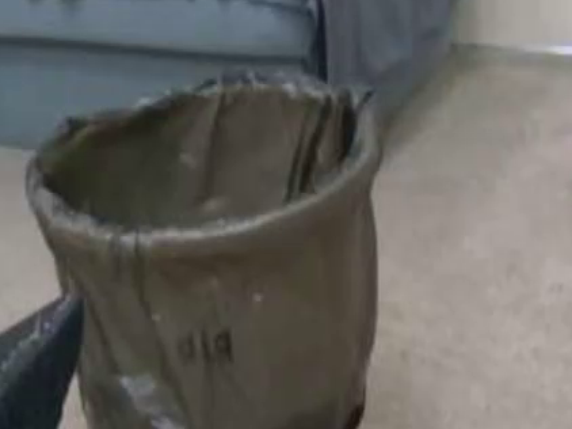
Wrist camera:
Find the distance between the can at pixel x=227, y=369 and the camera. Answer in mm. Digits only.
417
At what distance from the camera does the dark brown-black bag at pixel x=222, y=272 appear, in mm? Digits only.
397
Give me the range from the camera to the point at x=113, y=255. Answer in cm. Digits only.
39.7
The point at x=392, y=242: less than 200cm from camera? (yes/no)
Yes
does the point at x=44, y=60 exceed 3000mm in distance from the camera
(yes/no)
No
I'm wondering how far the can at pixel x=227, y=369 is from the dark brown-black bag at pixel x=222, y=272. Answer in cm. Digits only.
5.1
